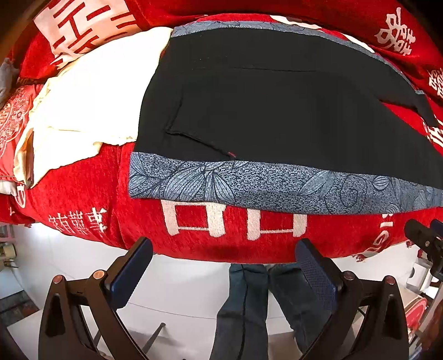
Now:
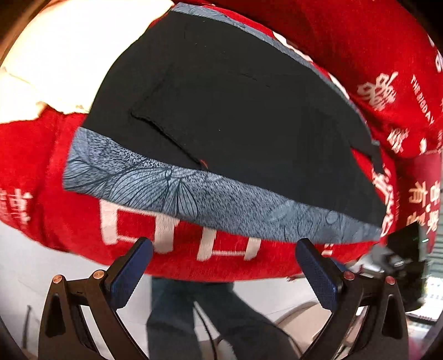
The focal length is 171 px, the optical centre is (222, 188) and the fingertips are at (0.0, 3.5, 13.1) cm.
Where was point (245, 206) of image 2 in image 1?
[275, 183]
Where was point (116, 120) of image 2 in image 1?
[156, 140]
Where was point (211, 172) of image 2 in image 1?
[238, 160]
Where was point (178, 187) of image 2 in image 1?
[212, 178]
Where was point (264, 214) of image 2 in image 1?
[297, 188]
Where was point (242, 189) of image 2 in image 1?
[268, 167]
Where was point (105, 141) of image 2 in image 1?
[153, 157]
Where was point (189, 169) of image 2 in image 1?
[219, 161]
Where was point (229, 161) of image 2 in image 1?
[252, 147]
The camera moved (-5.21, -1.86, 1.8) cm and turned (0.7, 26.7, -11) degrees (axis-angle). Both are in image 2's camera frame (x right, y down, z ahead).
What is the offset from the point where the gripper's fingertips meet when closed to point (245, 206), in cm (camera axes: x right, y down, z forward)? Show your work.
In image 1: (275, 183)
Lens distortion: small
Without the rotation = (275, 183) rotated by (-0.7, -26.7, 11) degrees = (194, 188)
Parallax in x = 194 - 245 = -51 px
Pixels from centre = 194 - 222 = -28 px
Depth = (focal length · move right - pixels from centre · move ahead) / parallax = (171 · (-5.21) - (-28) · 1.8) / (-51) = (-890.91 - (-50.4)) / (-51) = -840.51 / (-51) = 16.5 cm
Right of the camera = (x - centre x) · depth / focal length = (245 - 222) · 16.5 / 171 = 2.2 cm
Down from the camera = (y - centre y) · depth / focal length = (206 - 188) · 16.5 / 171 = 1.7 cm
From the fingertips = (right, down, depth) - fingertips = (2.2, 1.7, 16.5) - (0.0, 3.5, 13.1) = (2.2, -1.8, 3.4) cm
Is that point where the fingertips would close? no
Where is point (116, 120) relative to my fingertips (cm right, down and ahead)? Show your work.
In image 1: (156, 140)
Lens distortion: too large to triangulate
Estimated depth ≈ 12.6 cm
Right of the camera ≈ -9.7 cm
Down from the camera ≈ -6.2 cm
From the fingertips = (right, down, depth) - fingertips = (-9.7, -6.2, 12.6) - (0.0, 3.5, 13.1) = (-9.7, -9.7, -0.5) cm
Is that point where the fingertips would close? no
